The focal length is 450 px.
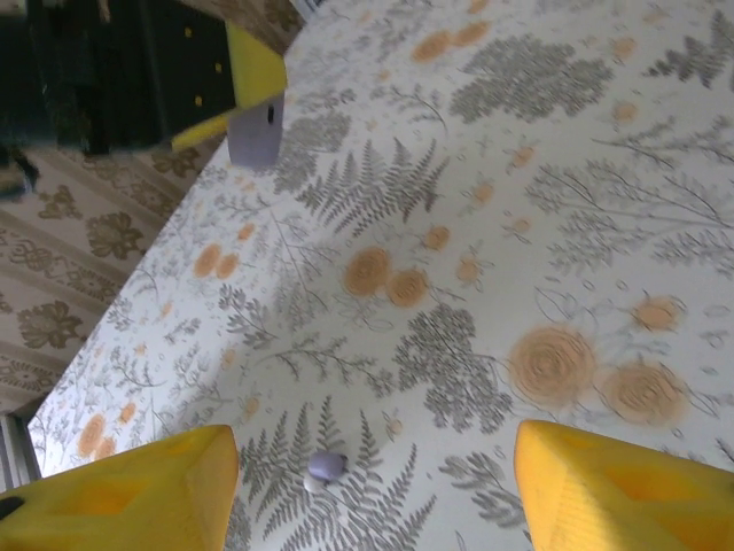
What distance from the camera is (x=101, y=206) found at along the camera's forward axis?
1.930ft

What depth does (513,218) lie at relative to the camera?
0.917ft

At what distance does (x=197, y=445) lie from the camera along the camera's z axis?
0.262 ft

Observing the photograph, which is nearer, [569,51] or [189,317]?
[569,51]

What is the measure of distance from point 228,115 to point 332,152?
0.757 feet

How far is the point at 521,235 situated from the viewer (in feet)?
0.887

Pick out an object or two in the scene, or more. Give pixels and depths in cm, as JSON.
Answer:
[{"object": "tiny purple earbud", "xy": [327, 465], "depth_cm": 25.7}, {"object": "lavender case", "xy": [255, 136], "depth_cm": 23.4}]

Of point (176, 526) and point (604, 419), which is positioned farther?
point (604, 419)

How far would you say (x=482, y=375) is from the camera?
0.242 metres

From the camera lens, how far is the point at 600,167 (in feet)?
0.858

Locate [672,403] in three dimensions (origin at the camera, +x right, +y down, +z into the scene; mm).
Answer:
(129, 55, 189)

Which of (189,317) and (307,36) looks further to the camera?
(307,36)

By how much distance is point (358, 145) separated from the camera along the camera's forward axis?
0.412 m

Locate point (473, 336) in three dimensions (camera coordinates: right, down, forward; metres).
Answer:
(0.059, 0.035, 0.256)

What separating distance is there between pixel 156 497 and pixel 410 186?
1.004 ft

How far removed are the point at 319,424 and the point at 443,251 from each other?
0.138m

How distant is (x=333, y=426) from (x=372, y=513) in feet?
0.191

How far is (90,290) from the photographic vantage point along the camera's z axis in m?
0.603
